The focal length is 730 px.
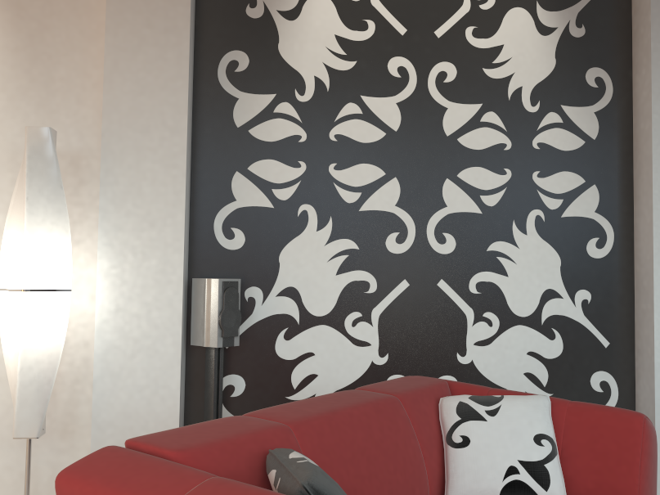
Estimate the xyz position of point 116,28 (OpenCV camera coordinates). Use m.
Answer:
(-1.03, -1.06, 3.53)

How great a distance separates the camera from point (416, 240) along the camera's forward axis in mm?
3822

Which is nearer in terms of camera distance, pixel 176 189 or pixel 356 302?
pixel 176 189

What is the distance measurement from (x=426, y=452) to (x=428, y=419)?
5.2 inches

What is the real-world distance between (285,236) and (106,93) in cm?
111

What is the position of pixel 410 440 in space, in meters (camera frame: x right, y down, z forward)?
(0.27, 0.64, 2.40)

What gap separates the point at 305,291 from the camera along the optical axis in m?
3.76

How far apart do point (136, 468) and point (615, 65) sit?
135 inches

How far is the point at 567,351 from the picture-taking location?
12.7ft

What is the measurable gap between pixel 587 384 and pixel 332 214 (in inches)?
65.2

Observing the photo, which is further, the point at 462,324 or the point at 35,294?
the point at 462,324

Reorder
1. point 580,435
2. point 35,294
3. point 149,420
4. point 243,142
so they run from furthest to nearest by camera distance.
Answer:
point 243,142 > point 149,420 > point 35,294 > point 580,435

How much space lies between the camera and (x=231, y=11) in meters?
3.78

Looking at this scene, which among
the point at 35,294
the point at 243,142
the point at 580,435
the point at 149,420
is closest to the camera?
the point at 580,435

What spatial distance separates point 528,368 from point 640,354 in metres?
0.61

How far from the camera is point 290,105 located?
379 cm

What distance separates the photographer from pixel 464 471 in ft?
7.88

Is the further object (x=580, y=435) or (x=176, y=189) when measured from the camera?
(x=176, y=189)

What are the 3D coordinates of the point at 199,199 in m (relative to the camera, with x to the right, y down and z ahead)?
(-0.66, -0.25, 3.73)

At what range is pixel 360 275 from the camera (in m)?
3.79

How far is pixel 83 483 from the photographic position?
158 cm

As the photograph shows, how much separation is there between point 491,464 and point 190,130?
7.24 feet

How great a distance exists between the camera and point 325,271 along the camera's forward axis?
3775 mm
